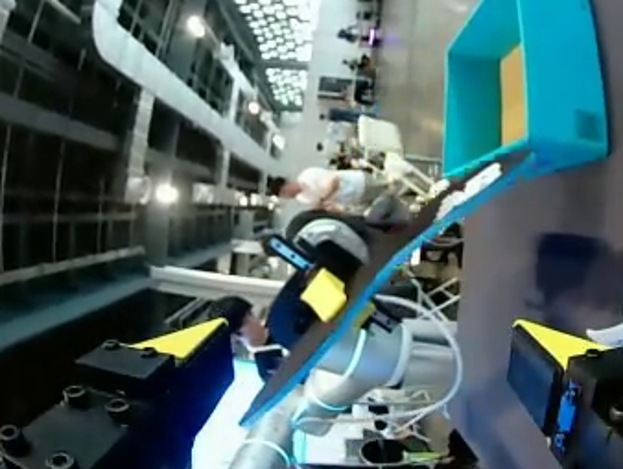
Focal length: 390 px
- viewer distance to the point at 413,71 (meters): 4.99
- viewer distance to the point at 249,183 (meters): 7.76
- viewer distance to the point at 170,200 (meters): 6.72
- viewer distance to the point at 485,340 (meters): 0.82
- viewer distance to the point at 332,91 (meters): 6.77
